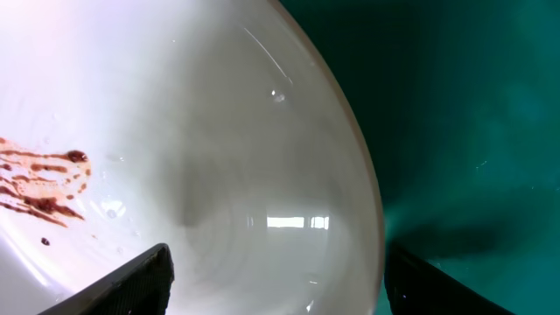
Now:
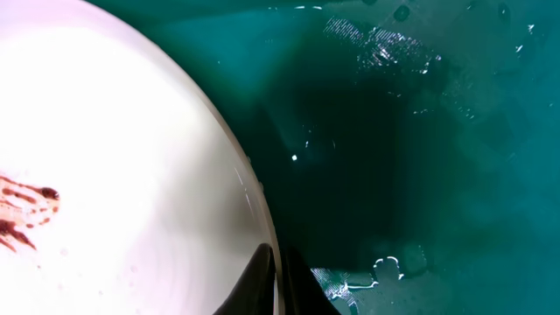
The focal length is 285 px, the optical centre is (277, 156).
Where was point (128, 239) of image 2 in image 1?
[145, 162]
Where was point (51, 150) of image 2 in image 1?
[48, 65]
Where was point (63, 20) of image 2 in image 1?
out of view
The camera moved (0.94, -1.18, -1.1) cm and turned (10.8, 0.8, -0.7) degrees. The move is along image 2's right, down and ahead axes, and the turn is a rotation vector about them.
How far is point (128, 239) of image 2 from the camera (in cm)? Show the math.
Match in image 1: (145, 162)
Lens distortion: small
Corrected for the turn = (145, 162) rotated by (-10.8, -0.8, 0.7) degrees = (137, 215)
Parallax in y = 215 - 239 = -24 px
Pixels from centre = 215 - 156 = 59 px
Depth = (focal length * move down - pixels from centre * move ahead) / parallax = (285 * (-1.18) - 59 * (-1.1)) / (-24) = (-336.3 - (-64.9)) / (-24) = -271.4 / (-24) = 11.3 cm
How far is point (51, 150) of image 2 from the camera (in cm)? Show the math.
Match in image 1: (48, 65)
Lens distortion: small
Corrected for the turn = (48, 65) rotated by (-10.8, -0.8, 0.7) degrees = (52, 118)
Parallax in y = 118 - 150 = -32 px
Pixels from centre = 118 - 156 = -38 px
Depth = (focal length * move down - pixels from centre * move ahead) / parallax = (285 * (-1.18) - (-38) * (-1.1)) / (-32) = (-336.3 - 41.8) / (-32) = -378.1 / (-32) = 11.8 cm
